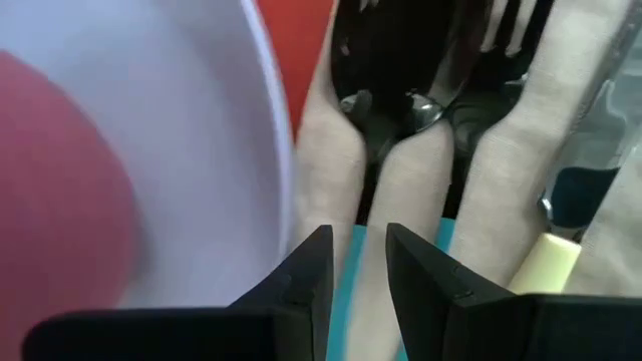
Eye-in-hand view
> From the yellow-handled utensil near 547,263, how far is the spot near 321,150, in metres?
approx 0.079 m
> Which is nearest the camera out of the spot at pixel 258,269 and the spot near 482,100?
The spot near 482,100, it seems.
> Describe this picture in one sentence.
A black two-fingered gripper is held over metal utensils with coloured handles lying on a pale cloth-like surface, with a white rounded dish holding something red to the left.
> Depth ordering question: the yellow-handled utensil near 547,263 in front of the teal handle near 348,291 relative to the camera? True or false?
True
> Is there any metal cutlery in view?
Yes, there is.
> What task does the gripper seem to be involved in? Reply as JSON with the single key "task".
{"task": "picking up or arranging cutlery"}
